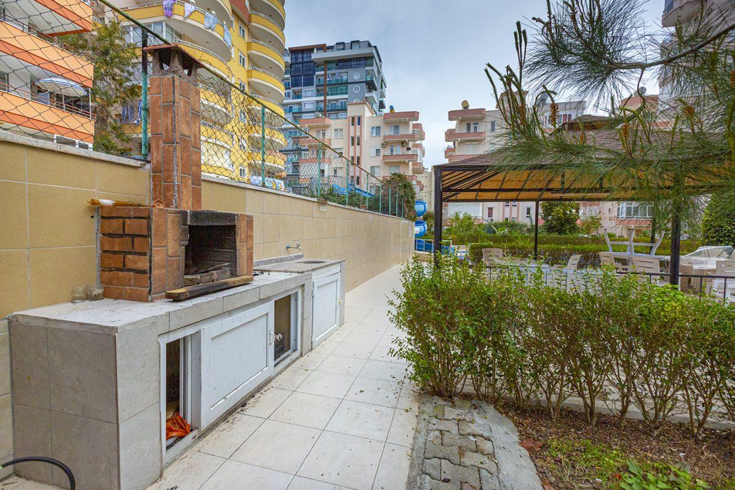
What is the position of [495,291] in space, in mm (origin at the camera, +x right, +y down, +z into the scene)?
(911, 330, 2217)

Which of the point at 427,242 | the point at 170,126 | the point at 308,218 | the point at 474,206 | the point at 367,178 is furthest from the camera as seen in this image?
the point at 474,206

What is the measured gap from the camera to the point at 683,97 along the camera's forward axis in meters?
1.68

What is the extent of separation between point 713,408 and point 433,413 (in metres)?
2.11

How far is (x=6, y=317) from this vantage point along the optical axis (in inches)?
59.1

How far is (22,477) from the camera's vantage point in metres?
1.57

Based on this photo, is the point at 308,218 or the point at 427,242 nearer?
the point at 308,218

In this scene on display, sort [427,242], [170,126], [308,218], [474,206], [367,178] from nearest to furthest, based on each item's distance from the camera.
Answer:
1. [170,126]
2. [308,218]
3. [367,178]
4. [427,242]
5. [474,206]

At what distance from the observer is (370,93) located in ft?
138

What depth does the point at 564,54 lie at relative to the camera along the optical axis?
1.92 metres

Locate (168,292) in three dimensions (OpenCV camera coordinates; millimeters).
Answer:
(-1188, 284, 1856)

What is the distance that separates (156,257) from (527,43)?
2.57 meters

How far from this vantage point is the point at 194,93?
2361 mm

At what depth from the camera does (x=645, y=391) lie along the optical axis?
2.10 metres

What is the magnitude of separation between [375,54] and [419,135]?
65.7 ft

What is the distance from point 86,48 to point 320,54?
160 feet

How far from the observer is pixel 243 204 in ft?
10.8

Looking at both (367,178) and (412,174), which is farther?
(412,174)

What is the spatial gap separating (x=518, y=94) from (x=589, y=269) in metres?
1.56

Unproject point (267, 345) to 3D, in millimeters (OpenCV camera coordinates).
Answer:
(-828, 828, 2568)

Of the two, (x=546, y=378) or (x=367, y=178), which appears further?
(x=367, y=178)

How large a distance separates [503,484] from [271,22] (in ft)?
78.1

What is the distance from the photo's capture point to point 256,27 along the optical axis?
18.5 meters
